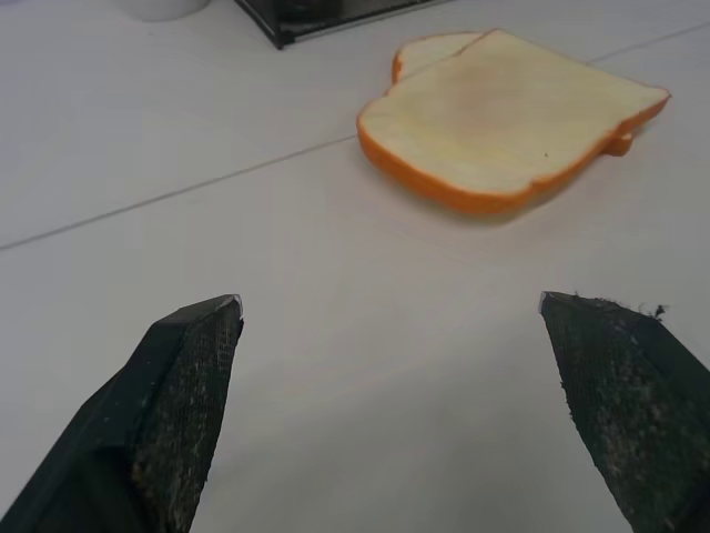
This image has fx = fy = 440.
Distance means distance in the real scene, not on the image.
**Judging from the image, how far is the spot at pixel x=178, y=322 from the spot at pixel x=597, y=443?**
7.8 centimetres

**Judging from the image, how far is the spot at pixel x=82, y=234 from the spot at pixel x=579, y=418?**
21.7 centimetres

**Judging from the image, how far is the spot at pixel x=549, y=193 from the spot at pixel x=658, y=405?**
16.3 centimetres

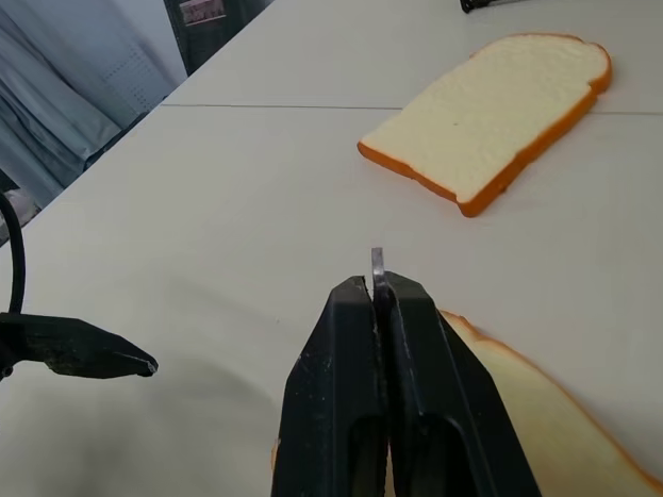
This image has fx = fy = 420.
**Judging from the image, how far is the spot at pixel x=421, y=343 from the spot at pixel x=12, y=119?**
135.9 centimetres

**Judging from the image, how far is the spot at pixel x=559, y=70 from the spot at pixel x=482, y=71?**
4.8 centimetres

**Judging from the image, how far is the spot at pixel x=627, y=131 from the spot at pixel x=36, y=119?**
131.8 centimetres

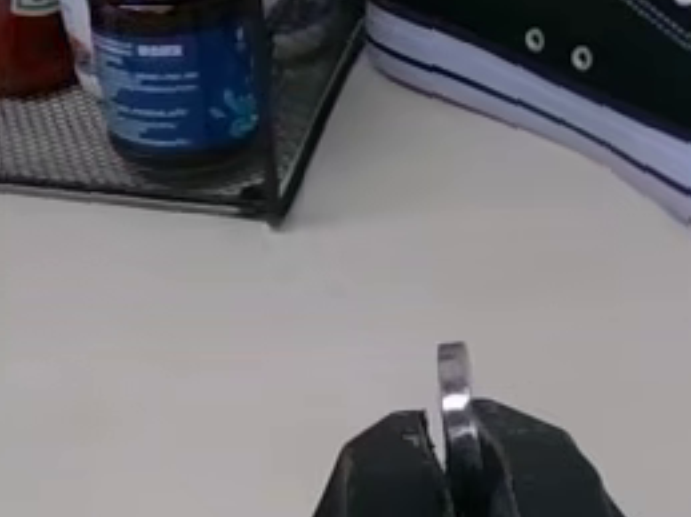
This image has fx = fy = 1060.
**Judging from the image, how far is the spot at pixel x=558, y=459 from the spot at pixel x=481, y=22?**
33.6 centimetres

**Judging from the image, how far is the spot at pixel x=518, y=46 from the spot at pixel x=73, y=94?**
18.0 centimetres

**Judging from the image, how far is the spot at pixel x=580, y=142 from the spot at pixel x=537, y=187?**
2.7 centimetres

